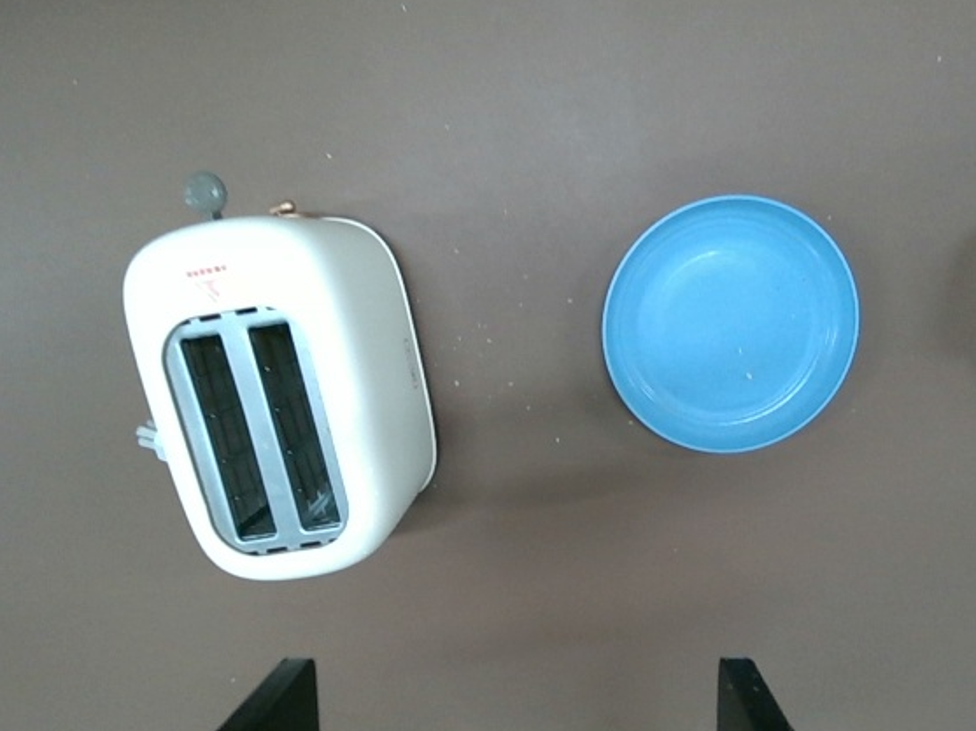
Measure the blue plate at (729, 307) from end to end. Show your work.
Physical span ≈ 19.7 cm
Endpoints: (730, 197), (730, 451)
Span in the image = 451 - 197 = 254 px
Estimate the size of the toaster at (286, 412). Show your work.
Physical span ≈ 21.6 cm
Endpoints: (254, 217), (313, 573)
Span in the image = √((313 - 254)² + (573 - 217)²) = 361 px
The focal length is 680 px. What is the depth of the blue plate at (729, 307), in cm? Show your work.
Distance = focal length × physical span / span in the image = 680 × 19.7 / 254 = 52.7 cm
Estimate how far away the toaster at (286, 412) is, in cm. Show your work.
Distance = focal length × physical span / span in the image = 680 × 21.6 / 361 = 40.7 cm
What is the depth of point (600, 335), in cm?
55.0
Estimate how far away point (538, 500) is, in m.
0.584
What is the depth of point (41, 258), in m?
0.538
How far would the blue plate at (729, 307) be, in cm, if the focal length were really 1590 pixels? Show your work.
Distance = focal length × physical span / span in the image = 1590 × 19.7 / 254 = 123.3 cm
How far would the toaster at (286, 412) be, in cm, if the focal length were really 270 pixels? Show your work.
Distance = focal length × physical span / span in the image = 270 × 21.6 / 361 = 16.2 cm
